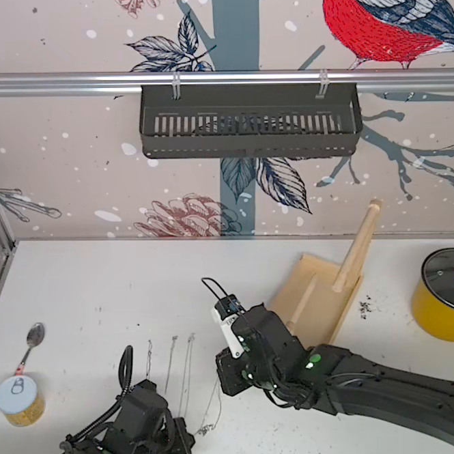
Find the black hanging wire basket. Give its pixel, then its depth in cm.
(220, 120), 106.9 cm
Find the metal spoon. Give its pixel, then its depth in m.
(35, 334), 1.035 m
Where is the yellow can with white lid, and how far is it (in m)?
(17, 397), 0.907 m
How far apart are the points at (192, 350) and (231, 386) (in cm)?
27.6
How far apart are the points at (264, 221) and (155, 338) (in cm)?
41.5
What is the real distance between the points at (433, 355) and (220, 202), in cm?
58.6
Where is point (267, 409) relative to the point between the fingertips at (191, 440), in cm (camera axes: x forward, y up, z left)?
4.6, 4.3, -14.3
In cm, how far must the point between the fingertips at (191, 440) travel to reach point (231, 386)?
19.2
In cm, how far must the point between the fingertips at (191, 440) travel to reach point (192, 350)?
19.8
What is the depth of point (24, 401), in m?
0.907
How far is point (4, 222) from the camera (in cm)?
122.8
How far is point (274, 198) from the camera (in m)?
1.199
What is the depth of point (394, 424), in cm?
57.0
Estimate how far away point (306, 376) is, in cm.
64.0
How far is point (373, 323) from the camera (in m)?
1.071
